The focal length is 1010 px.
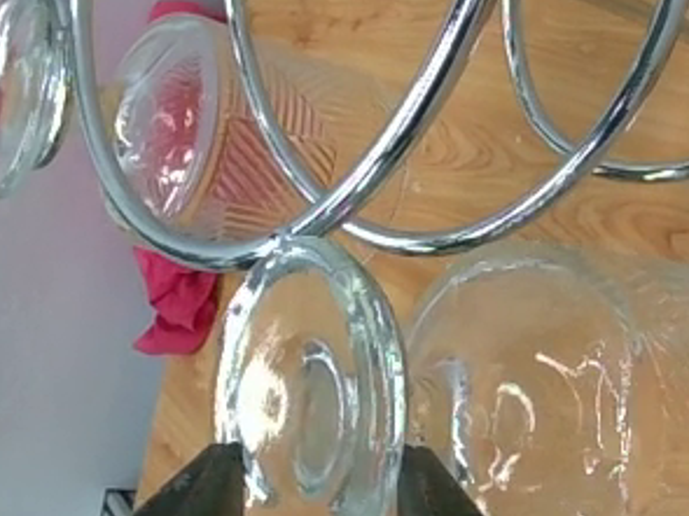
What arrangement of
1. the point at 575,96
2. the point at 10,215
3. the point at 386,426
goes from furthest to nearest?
the point at 10,215
the point at 575,96
the point at 386,426

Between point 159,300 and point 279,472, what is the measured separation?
63.9cm

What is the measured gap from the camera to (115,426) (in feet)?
2.918

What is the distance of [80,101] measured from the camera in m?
0.235

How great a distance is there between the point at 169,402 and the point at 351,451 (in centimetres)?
68.7

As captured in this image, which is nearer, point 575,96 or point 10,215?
point 575,96

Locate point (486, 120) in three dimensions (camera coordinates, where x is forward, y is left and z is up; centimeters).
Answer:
(51.3, -7.2, 6.9)

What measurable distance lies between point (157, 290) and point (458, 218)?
329 mm

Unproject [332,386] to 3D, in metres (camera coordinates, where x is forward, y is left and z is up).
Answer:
(0.150, 0.002, -0.019)

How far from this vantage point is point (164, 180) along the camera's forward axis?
0.910ft

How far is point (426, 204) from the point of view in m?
0.545

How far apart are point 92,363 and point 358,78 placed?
1.267 feet

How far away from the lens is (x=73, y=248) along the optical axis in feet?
2.719

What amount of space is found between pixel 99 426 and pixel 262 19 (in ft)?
1.251

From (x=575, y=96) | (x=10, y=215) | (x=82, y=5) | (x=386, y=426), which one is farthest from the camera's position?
(x=10, y=215)

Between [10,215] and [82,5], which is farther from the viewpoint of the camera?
[10,215]

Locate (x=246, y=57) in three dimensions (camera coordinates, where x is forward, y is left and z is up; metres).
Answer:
(0.269, 0.026, 0.052)

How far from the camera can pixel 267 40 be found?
0.746 meters

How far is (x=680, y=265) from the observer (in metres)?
0.388

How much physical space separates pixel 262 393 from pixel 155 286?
0.633 meters

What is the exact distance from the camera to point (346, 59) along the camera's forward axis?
640 millimetres

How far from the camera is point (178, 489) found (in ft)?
0.389
